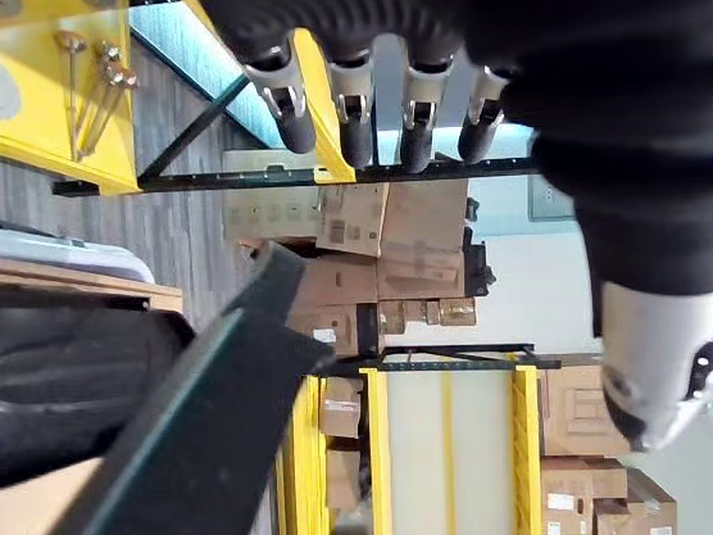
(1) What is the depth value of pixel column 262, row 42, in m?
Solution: roughly 0.087 m
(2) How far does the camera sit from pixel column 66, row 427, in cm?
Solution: roughly 31.0 cm
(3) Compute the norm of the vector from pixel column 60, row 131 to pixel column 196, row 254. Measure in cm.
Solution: roughly 76.5 cm
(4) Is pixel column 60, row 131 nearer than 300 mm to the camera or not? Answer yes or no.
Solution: no
